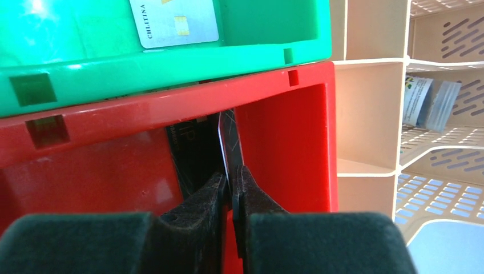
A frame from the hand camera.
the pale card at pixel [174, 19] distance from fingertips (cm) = 9.6
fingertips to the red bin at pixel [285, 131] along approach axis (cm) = 2.0
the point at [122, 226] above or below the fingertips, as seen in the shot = below
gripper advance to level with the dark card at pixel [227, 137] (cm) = 0.8
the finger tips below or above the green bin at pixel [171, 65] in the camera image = below
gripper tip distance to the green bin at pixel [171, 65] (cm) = 8.6
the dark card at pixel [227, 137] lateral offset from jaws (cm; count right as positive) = -0.2
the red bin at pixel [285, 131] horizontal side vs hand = right
